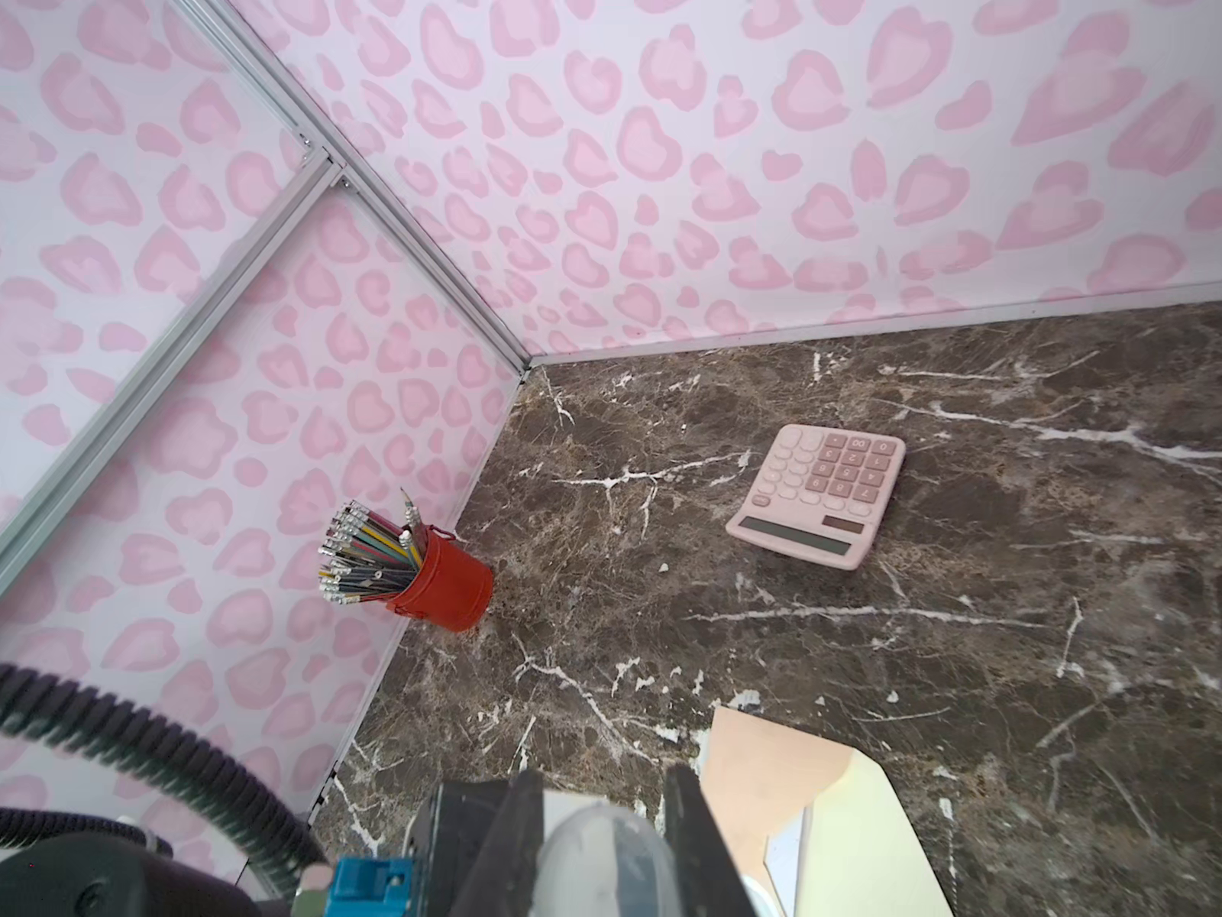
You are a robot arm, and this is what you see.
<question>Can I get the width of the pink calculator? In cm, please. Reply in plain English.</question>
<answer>About 11.7 cm.</answer>
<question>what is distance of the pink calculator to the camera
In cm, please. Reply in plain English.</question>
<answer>Looks like 47.2 cm.</answer>
